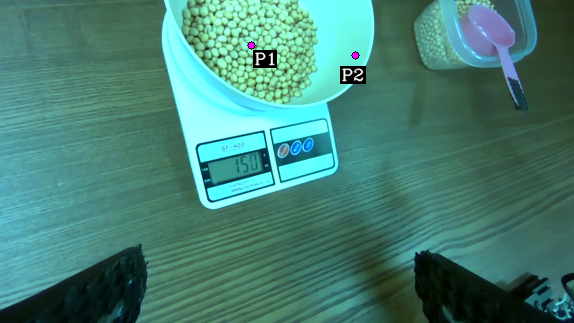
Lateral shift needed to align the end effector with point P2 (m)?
0.059 m to the right.
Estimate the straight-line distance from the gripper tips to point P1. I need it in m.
About 0.203 m.
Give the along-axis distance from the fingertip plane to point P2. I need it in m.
About 0.197 m.
